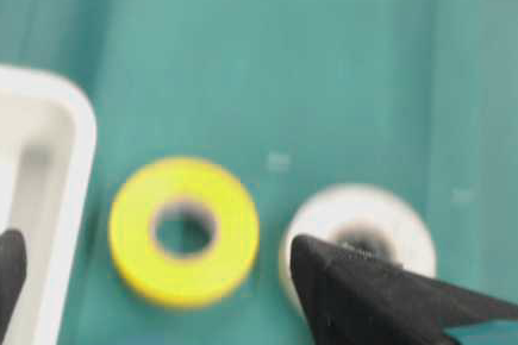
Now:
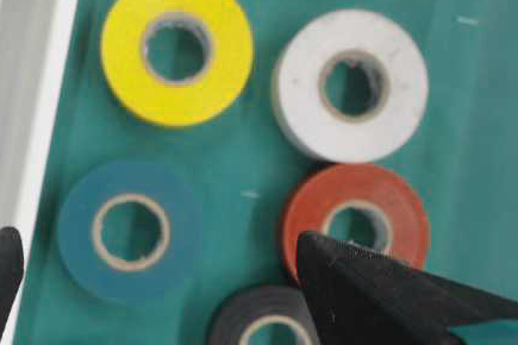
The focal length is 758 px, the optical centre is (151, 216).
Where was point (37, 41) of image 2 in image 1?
[48, 225]
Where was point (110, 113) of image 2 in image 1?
[120, 293]
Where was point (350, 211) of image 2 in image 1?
out of view
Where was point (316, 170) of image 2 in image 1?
hidden
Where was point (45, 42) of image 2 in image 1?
[57, 222]
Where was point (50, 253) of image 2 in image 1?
out of view
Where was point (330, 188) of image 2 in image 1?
out of view
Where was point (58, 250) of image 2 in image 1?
out of view
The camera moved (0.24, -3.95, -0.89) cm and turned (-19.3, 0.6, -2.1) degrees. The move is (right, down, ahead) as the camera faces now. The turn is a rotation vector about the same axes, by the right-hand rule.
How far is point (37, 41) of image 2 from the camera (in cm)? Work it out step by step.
Match in image 1: (48, 225)
Lens distortion: small
Without the rotation = (48, 225) rotated by (19.3, -0.6, 2.1) degrees = (38, -44)
Shift in y = -44 - 41 = -85 px
Pixels from centre = -44 - 216 = -260 px
Depth = (focal length * move down - pixels from centre * move ahead) / shift = (758 * (-3.95) - (-260) * (-0.89)) / (-85) = (-2994.1 - 231.4) / (-85) = -3225.5 / (-85) = 37.9 cm
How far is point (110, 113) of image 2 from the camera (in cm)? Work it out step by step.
Match in image 1: (120, 293)
Lens distortion: small
Without the rotation = (120, 293) rotated by (19.3, -0.6, 2.1) degrees = (113, 33)
Shift in y = 33 - 113 = -80 px
Pixels from centre = 33 - 216 = -183 px
Depth = (focal length * move down - pixels from centre * move ahead) / shift = (758 * (-3.95) - (-183) * (-0.89)) / (-80) = (-2994.1 - 162.87) / (-80) = -3156.97 / (-80) = 39.5 cm
